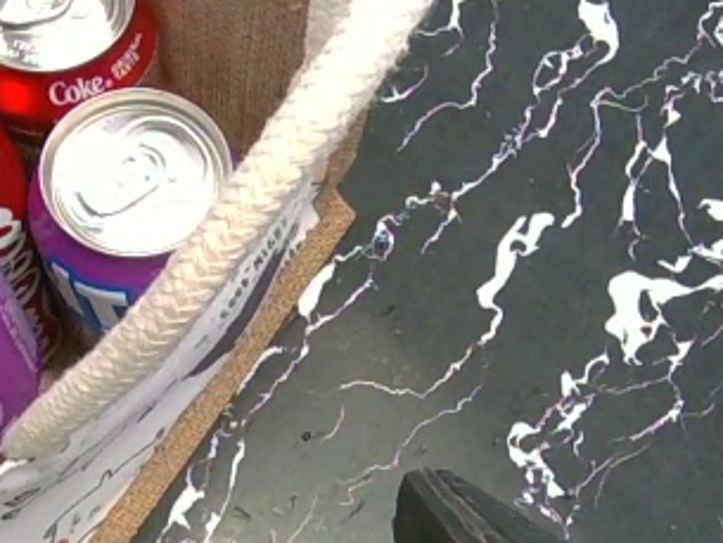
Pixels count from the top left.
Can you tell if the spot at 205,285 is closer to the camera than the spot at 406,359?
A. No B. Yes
B.
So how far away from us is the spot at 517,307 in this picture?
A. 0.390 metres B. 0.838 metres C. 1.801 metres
A.
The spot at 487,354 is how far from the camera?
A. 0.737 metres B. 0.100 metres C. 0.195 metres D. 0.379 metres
D.
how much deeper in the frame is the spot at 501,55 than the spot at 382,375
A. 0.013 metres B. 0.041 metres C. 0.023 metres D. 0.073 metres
D.
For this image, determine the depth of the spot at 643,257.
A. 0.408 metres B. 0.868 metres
A.
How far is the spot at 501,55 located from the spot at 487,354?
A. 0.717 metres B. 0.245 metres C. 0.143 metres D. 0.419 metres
C.
